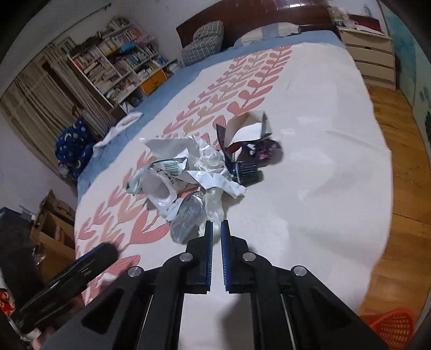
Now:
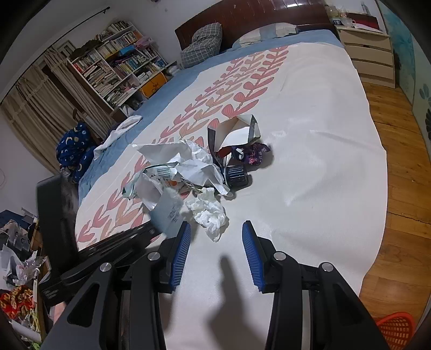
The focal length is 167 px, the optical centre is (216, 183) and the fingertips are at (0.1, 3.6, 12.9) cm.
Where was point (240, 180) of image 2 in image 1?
[252, 175]
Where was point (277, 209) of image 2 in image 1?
[289, 205]
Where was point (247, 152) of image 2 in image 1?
[258, 148]
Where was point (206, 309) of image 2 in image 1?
[220, 308]
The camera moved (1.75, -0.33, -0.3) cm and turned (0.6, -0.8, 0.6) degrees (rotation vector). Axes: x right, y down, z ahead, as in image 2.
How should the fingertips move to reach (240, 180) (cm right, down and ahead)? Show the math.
Same point in image 1: (252, 175)
Lens distortion: small
Without the rotation = (252, 175) rotated by (-0.6, 0.8, -0.6) degrees = (254, 176)
Parallax in x = 254 - 240 = 14 px
Pixels from centre = 254 - 216 = 38 px
Depth = (focal length * move right - pixels from centre * move ahead) / parallax = (167 * 1.75 - 38 * (-0.3)) / 14 = (292.25 - (-11.4)) / 14 = 303.65 / 14 = 21.7 cm
Right of the camera = (x - centre x) * depth / focal length = (240 - 216) * 21.7 / 167 = 3.1 cm
Down from the camera = (y - centre y) * depth / focal length = (180 - 183) * 21.7 / 167 = -0.4 cm
From the fingertips = (right, down, depth) - fingertips = (3.1, -0.4, 21.7) - (0.1, 3.6, 12.9) = (3.0, -4.0, 8.8) cm
Would the fingertips close on that exact spot? no
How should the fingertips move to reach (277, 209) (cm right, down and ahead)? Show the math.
Same point in image 1: (289, 205)
Lens distortion: too large to triangulate
Estimated depth ≈ 17.9 cm
Right of the camera ≈ 6.9 cm
Down from the camera ≈ 2.9 cm
From the fingertips = (right, down, depth) - fingertips = (6.9, 2.9, 17.9) - (0.1, 3.6, 12.9) = (6.8, -0.7, 5.0) cm
Would the fingertips close on that exact spot? no
